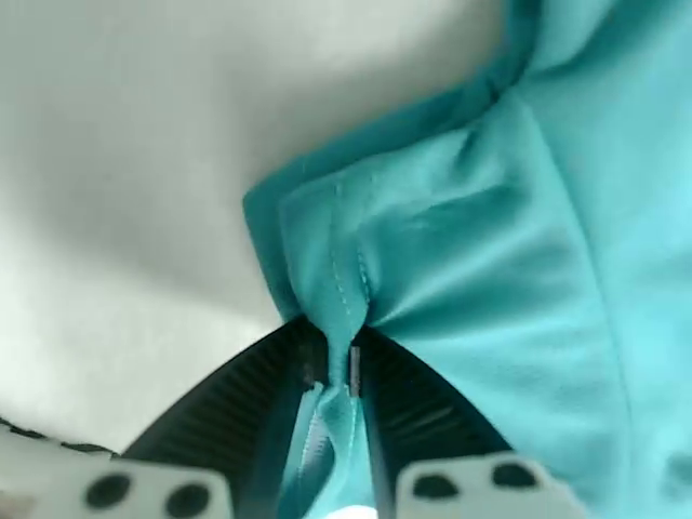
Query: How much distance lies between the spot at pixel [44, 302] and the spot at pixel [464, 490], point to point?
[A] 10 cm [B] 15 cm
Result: [A] 10 cm
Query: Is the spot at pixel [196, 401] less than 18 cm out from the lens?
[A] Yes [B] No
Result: [A] Yes
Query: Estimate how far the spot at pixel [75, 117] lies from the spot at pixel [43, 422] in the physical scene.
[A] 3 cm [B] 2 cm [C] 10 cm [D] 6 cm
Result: [C] 10 cm
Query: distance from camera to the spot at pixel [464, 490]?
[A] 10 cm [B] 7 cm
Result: [B] 7 cm
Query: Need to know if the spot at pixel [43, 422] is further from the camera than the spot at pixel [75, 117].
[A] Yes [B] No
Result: [A] Yes
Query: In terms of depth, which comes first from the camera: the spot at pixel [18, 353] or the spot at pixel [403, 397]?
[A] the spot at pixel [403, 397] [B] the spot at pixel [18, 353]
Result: [A] the spot at pixel [403, 397]
